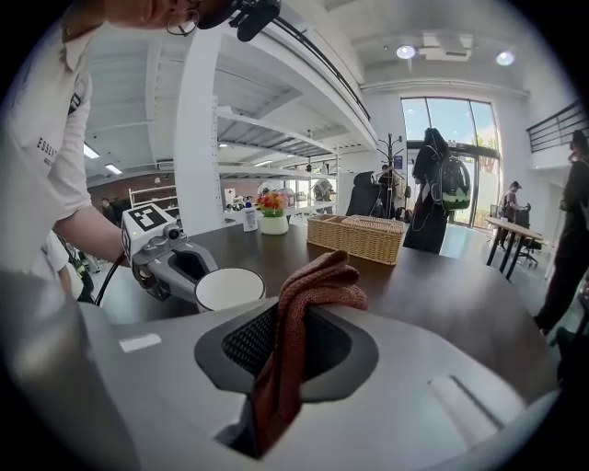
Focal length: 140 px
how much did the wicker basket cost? Can't tell the basket's price from a photo.
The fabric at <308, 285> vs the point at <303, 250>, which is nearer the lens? the fabric at <308, 285>
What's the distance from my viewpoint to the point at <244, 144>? approx. 1.5 m
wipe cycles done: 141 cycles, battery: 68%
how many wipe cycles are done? 141 cycles
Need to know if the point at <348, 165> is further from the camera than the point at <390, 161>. yes
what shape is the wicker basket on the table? It's rectangular, like a low open box.
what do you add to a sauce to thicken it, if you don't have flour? Cornstarch mixed with cold water
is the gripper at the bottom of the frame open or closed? It looks closed on the reddish-brown cloth, with the cloth pinched between its jaws.
